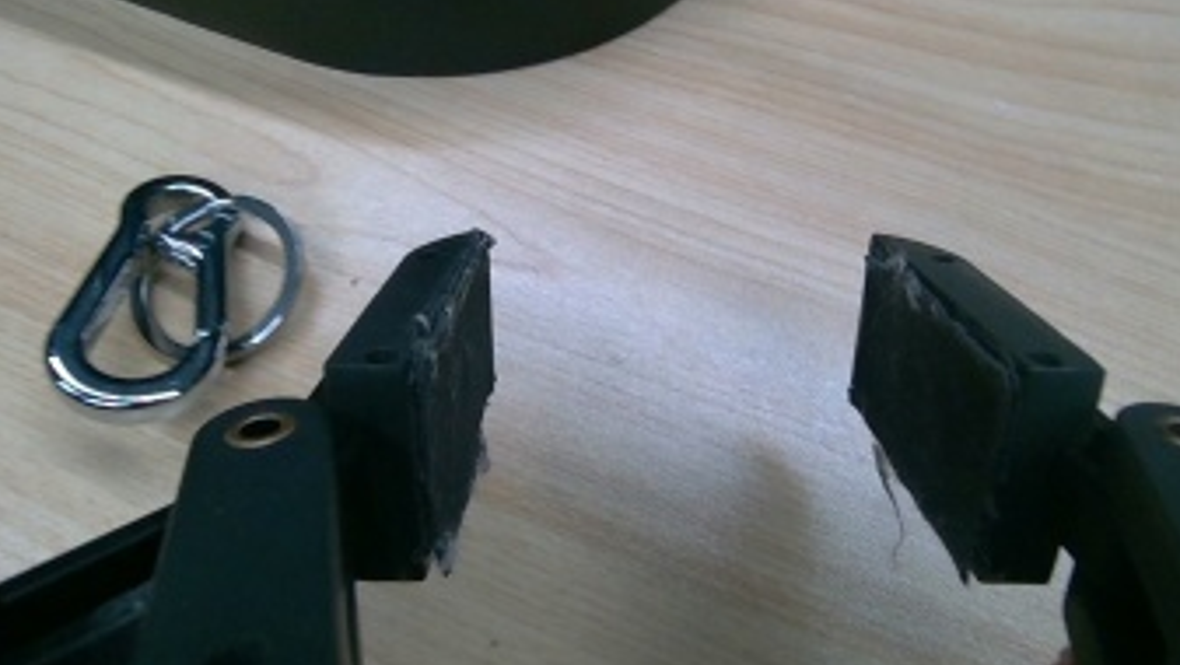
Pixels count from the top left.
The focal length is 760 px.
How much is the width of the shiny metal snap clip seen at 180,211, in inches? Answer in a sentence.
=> The true width of the shiny metal snap clip seen at 180,211 is 1.0 in.
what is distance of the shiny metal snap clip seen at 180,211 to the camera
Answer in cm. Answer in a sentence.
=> Measured from the camera, the shiny metal snap clip seen at 180,211 is 13.3 cm away.
